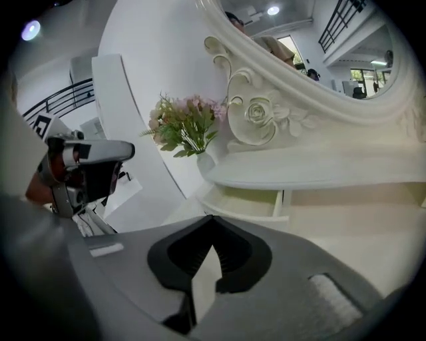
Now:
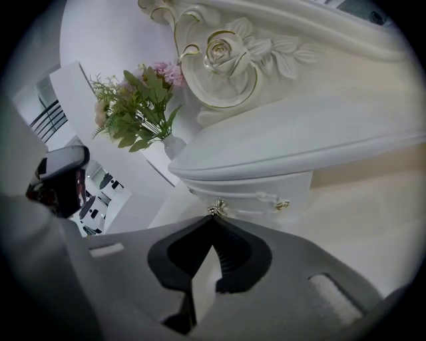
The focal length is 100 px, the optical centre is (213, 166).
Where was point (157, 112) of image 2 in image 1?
[199, 133]
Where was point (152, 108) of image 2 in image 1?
[196, 129]
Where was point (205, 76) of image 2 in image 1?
[242, 121]
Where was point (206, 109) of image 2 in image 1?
[236, 141]
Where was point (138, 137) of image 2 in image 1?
[181, 147]
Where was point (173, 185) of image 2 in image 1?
[180, 190]
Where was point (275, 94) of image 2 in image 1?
[283, 143]
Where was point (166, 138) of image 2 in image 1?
[201, 153]
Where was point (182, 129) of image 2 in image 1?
[211, 148]
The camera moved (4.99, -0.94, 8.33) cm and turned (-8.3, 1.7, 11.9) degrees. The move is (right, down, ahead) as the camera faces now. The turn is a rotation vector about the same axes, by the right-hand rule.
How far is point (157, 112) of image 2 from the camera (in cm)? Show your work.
In image 1: (199, 133)
Lens distortion: too large to triangulate
Estimated depth ≈ 19.3 cm
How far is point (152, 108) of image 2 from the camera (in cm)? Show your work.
In image 1: (196, 129)
Lens distortion: too large to triangulate
Estimated depth ≈ 18.7 cm
